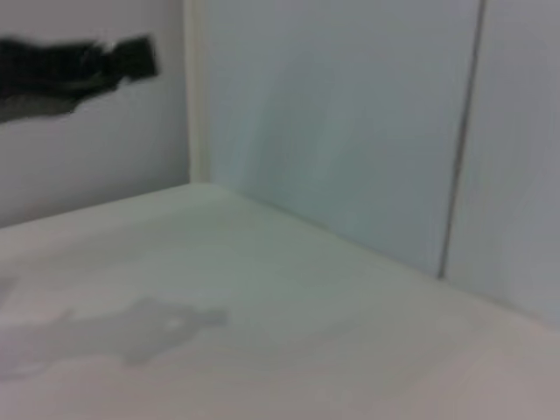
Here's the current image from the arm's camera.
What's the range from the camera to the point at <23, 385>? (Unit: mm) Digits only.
367
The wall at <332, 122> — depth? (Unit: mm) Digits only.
548
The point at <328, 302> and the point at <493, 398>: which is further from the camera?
point at <328, 302>
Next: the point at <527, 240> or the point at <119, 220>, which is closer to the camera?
point at <527, 240>
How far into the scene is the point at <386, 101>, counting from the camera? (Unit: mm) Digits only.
493
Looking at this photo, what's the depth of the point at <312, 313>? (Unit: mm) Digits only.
448
